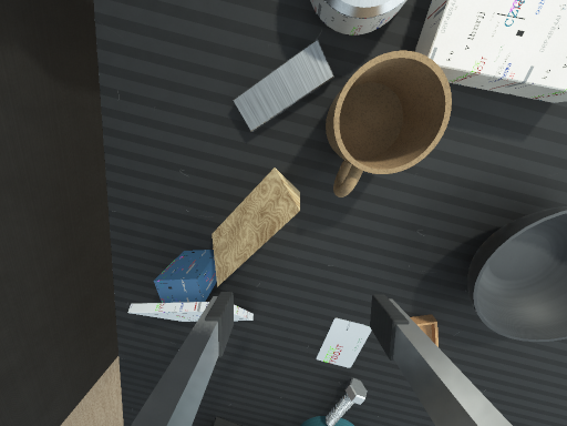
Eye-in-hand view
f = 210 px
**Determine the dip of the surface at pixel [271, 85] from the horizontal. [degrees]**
Approx. 0 degrees

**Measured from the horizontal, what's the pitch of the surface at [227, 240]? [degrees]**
Approx. 58 degrees

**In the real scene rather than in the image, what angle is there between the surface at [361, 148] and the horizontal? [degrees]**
Approx. 0 degrees

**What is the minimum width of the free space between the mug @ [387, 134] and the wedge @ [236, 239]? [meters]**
Approx. 0.03 meters

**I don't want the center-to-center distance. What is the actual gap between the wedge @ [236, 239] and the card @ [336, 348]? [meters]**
Approx. 0.16 meters

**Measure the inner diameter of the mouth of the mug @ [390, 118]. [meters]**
Approx. 0.07 meters

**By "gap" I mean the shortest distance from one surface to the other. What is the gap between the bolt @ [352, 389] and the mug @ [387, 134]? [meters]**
Approx. 0.30 meters

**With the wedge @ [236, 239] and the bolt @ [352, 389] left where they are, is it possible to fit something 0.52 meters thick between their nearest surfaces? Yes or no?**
No

